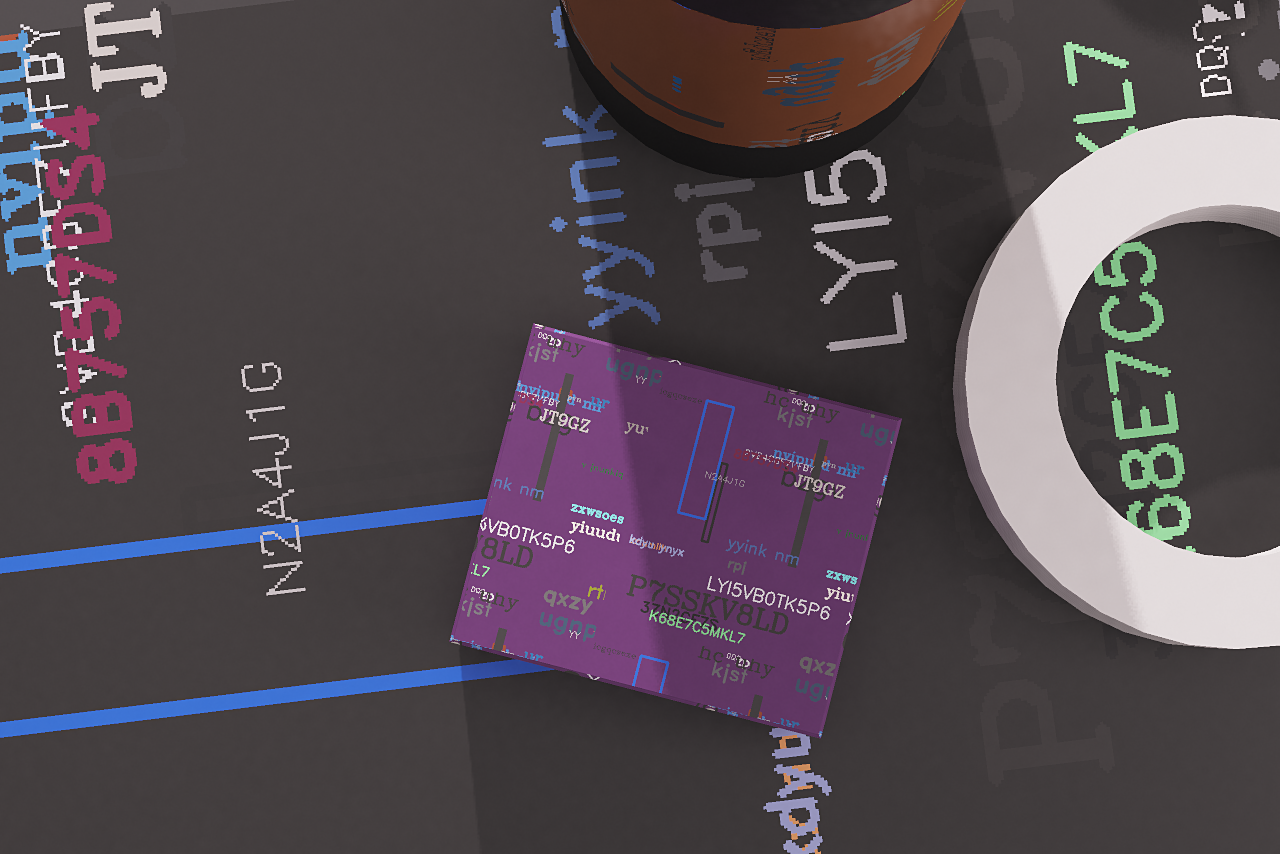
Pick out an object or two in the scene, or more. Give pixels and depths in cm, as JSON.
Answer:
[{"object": "box", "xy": [676, 530], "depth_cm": 58.1}]

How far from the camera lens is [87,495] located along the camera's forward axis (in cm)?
61.0

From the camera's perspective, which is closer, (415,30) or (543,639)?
(543,639)

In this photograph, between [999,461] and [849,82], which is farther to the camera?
[999,461]

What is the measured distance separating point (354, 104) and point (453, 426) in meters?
0.08

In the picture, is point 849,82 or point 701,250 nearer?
point 849,82

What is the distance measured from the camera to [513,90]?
61.6cm

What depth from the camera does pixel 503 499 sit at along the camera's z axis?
58.2 centimetres

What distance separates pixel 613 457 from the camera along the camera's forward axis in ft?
1.91

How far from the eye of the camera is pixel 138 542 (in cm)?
60.9

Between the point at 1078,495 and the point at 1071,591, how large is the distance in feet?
0.07

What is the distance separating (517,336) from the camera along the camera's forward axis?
61.3cm

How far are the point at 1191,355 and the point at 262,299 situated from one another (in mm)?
208

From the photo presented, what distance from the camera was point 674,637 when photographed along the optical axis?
58.0 cm

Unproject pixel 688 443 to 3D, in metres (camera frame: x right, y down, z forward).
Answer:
(0.010, 0.004, 0.582)

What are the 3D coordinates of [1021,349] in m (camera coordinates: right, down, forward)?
(0.082, -0.017, 0.588)

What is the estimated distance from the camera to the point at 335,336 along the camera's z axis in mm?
613

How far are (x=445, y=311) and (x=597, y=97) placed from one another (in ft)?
0.19
